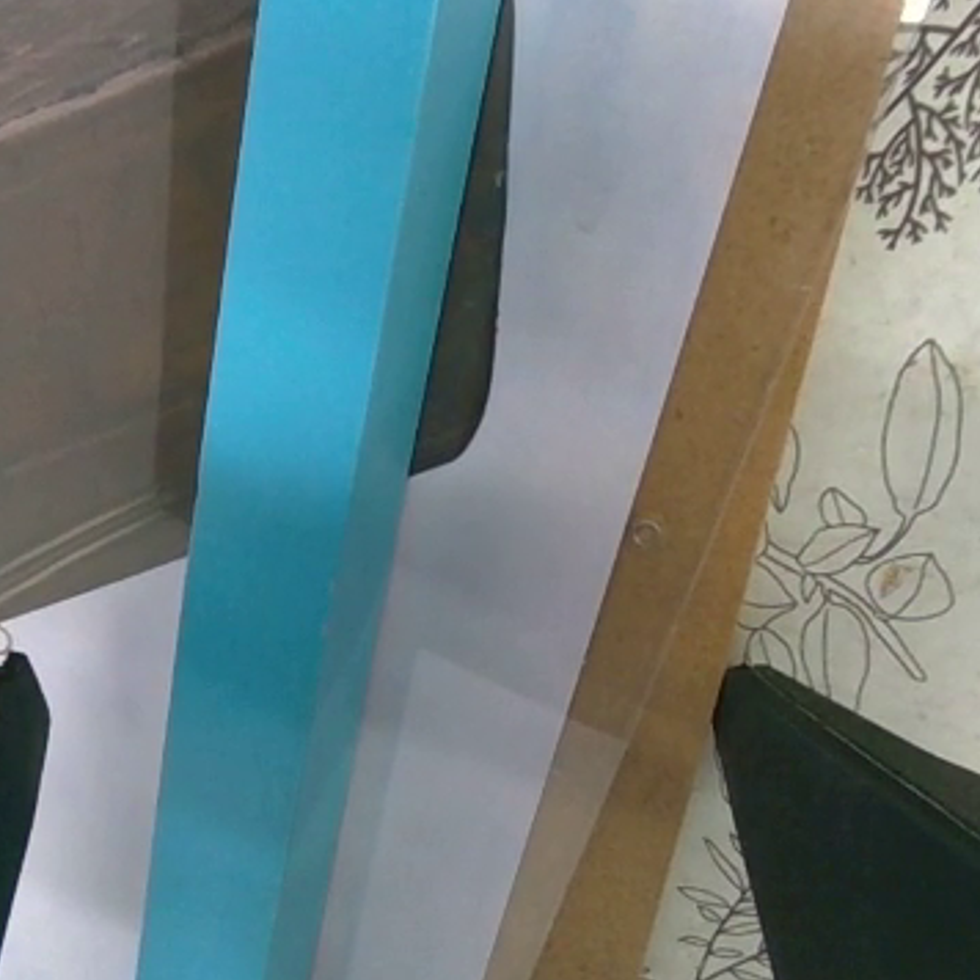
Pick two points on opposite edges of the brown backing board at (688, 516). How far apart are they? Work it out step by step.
True span ≈ 1.5 cm
Endpoints: (638, 502), (757, 536)
Span in the image = sqrt((757 - 638)^2 + (536 - 502)^2) = 124 px
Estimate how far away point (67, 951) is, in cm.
20.6
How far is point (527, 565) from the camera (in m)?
0.154
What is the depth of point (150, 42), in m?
0.151
